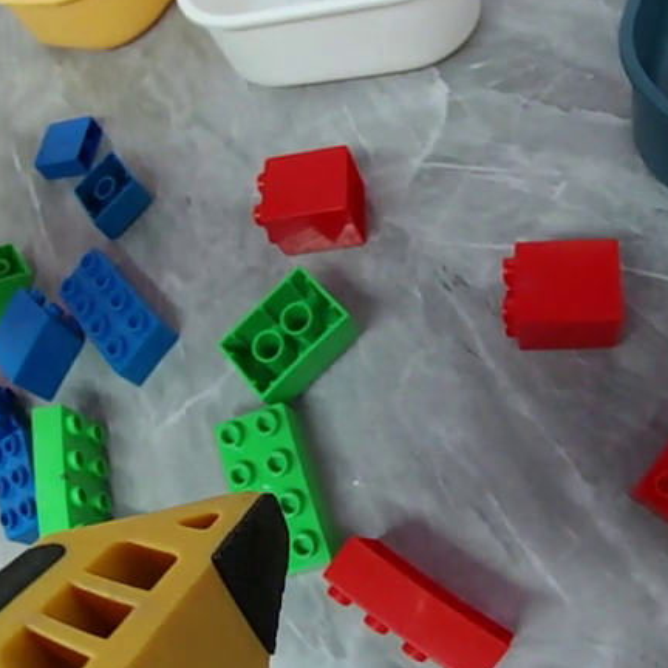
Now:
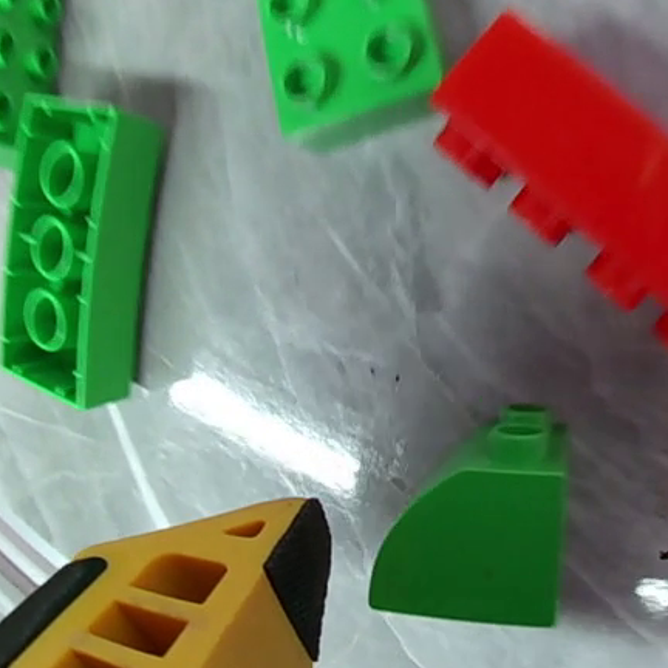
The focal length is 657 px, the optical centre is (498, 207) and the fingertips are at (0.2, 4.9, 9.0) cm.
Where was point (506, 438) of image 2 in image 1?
out of view
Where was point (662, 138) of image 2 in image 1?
[423, 595]
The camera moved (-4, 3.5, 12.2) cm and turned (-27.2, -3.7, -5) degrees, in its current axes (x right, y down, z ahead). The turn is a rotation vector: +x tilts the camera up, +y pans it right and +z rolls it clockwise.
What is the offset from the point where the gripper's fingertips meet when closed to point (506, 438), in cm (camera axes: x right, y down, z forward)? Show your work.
Same point in image 1: out of view, so can't triangulate
Estimated depth ≈ 9.7 cm
Right of the camera ≈ 0.1 cm
Down from the camera ≈ 3.6 cm
Offset = (right, down, depth) - fingertips = (0.1, 3.6, 9.7) - (0.2, 4.9, 9.0) = (-0.1, -1.3, 0.7) cm
Between the fingers? maybe
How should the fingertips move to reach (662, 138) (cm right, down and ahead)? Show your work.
Same point in image 1: (423, 595)
Lens distortion: too large to triangulate
Estimated depth ≈ 9.2 cm
Right of the camera = (x - centre x) * depth / focal length = (662 - 498) * 9.2 / 657 = 2.3 cm
Down from the camera = (y - centre y) * depth / focal length = (138 - 207) * 9.2 / 657 = -1.0 cm
Offset = (right, down, depth) - fingertips = (2.3, -1.0, 9.2) - (0.2, 4.9, 9.0) = (2.1, -5.9, 0.2) cm
Between the fingers? no
